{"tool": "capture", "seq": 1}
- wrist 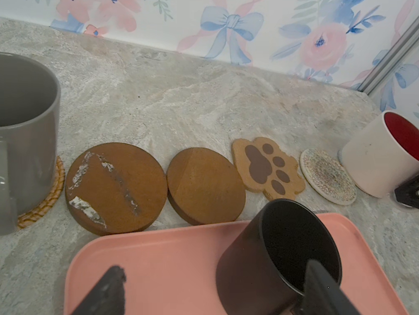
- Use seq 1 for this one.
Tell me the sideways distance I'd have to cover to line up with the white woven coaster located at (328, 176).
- right 20 cm
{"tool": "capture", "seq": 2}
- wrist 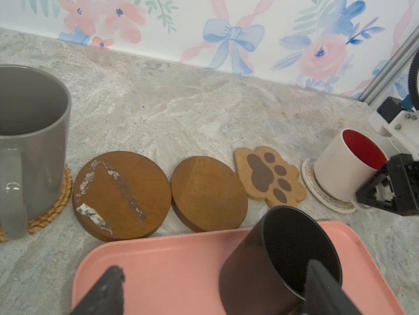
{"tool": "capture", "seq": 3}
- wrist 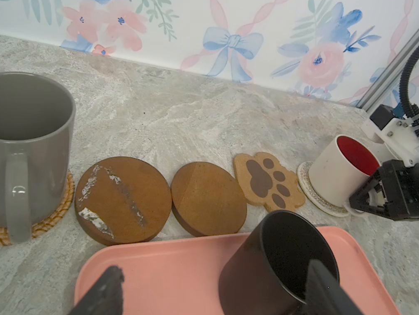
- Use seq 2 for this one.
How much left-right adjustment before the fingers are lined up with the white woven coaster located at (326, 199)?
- right 19 cm
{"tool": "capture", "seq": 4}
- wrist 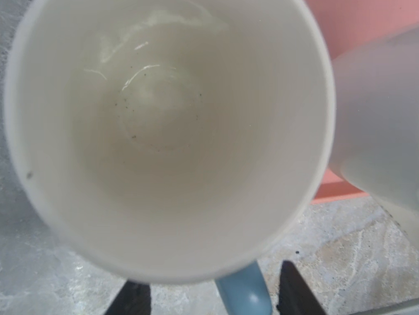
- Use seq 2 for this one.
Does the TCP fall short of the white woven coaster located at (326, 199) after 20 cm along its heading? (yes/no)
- yes
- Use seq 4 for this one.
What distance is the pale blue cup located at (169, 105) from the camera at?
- 17 cm
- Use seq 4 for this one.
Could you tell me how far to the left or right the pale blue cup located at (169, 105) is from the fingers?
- left 2 cm
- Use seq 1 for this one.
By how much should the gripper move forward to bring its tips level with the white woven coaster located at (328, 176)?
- 32 cm
